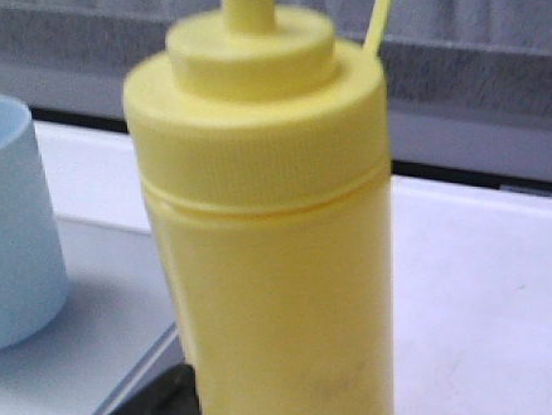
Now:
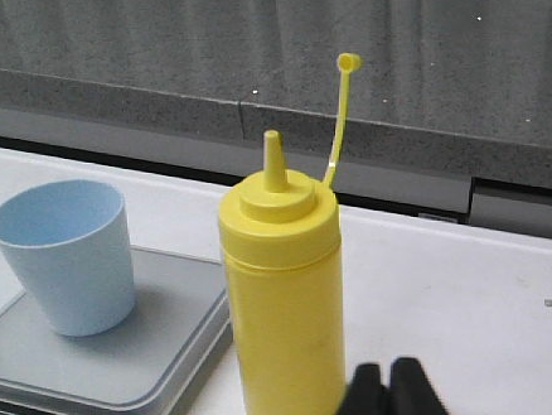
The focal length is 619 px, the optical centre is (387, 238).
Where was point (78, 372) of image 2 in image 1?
out of view
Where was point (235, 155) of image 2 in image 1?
hidden
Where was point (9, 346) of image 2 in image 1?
out of view
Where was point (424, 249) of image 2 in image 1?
[512, 231]
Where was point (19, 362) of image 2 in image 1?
out of view
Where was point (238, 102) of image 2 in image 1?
hidden
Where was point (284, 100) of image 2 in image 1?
hidden
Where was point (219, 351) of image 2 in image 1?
hidden
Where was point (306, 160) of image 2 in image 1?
hidden
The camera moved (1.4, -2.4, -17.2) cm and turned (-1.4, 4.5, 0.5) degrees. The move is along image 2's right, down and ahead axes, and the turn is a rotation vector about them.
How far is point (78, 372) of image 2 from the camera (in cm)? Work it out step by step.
In image 1: out of view, so can't triangulate
Depth by eye ≈ 38.5 cm
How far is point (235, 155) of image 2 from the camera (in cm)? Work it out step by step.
In image 1: hidden, so can't triangulate
Depth by eye ≈ 62.8 cm
